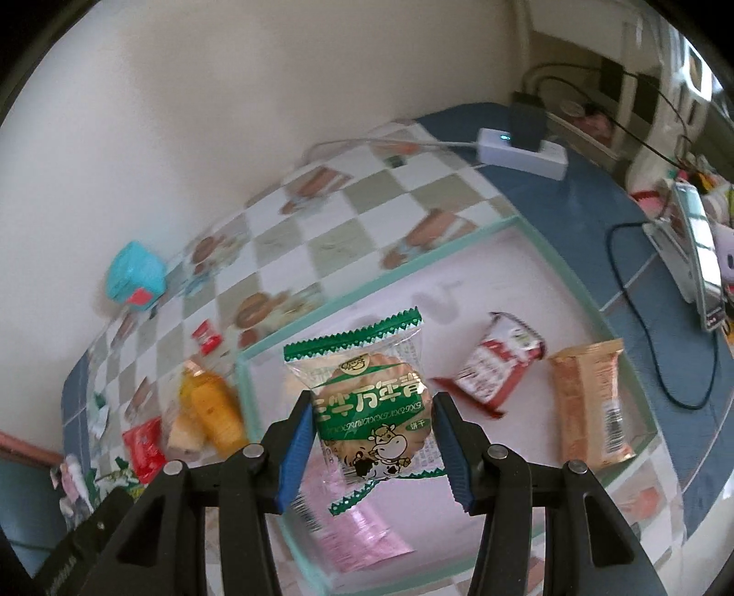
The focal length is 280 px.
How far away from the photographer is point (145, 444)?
224 millimetres

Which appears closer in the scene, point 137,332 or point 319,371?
point 319,371

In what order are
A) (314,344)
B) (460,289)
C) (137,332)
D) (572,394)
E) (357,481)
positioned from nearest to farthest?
(357,481) < (314,344) < (572,394) < (460,289) < (137,332)

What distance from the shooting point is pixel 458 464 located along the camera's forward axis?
78mm

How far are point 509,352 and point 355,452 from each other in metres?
0.132

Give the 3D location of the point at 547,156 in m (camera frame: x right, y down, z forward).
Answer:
(0.209, -0.200, 0.246)

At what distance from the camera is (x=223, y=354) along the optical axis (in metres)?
0.278

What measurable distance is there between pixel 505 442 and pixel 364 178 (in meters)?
0.331

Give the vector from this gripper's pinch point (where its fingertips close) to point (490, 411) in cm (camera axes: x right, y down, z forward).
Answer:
(7.8, 2.3, 4.2)

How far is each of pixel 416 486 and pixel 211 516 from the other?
21.8 centimetres

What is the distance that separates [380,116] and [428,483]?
1.559 feet

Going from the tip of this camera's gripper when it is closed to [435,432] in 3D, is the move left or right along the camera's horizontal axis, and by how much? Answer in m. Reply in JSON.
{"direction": "right", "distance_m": 0.024}

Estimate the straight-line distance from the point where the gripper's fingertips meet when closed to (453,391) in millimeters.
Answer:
84

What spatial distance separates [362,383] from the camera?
0.112 meters

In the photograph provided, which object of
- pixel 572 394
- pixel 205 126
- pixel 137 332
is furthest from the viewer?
pixel 137 332

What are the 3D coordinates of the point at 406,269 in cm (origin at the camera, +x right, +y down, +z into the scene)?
(2.9, -4.5, 23.2)

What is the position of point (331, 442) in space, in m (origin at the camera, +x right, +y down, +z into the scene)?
(-0.016, 0.048, 0.106)

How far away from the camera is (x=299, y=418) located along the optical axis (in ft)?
0.314

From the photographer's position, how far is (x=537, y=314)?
210 millimetres

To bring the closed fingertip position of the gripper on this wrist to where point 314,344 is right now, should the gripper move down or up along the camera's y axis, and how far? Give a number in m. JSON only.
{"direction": "up", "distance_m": 0.027}

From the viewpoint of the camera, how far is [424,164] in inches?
12.37

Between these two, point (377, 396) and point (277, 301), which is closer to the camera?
point (377, 396)

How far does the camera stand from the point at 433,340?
0.742 ft

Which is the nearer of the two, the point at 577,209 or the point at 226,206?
the point at 577,209

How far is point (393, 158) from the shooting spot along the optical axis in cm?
33.2

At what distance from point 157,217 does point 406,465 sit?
1.531ft
